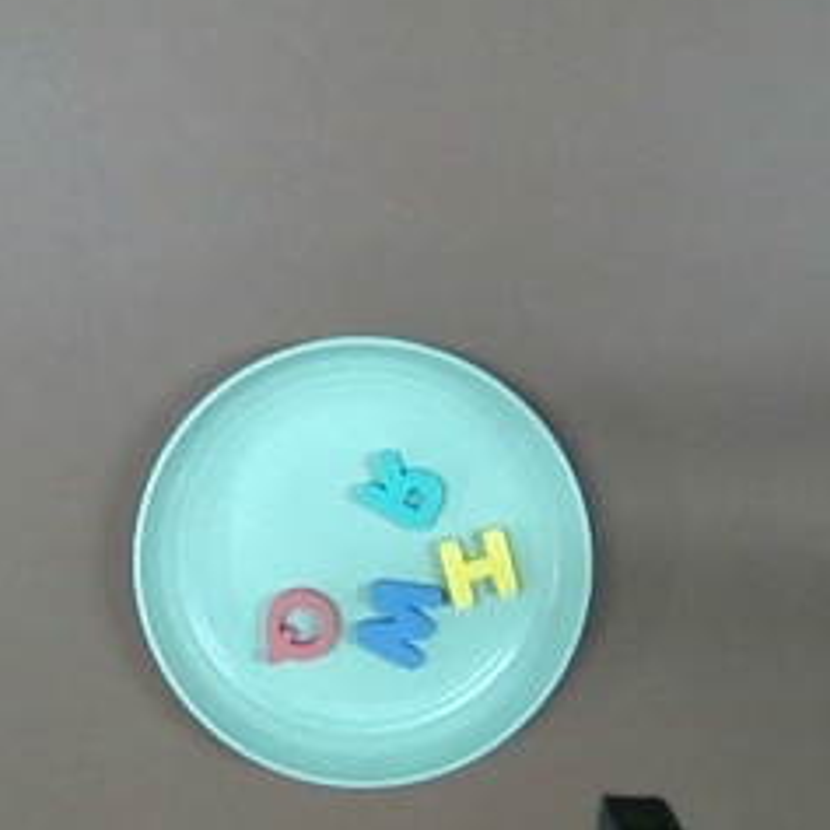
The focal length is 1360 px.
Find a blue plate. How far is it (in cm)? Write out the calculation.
Location: (337, 618)
Opposite edges: (134, 562), (590, 562)
Size in pixels = 590 − 134 = 456 px
Actual size ≈ 19.8 cm
Depth = focal length × actual size / size in pixels = 1360 × 19.8 / 456 = 59.1 cm
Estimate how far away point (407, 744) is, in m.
0.606
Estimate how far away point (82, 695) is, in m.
0.623
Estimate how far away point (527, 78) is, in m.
0.599
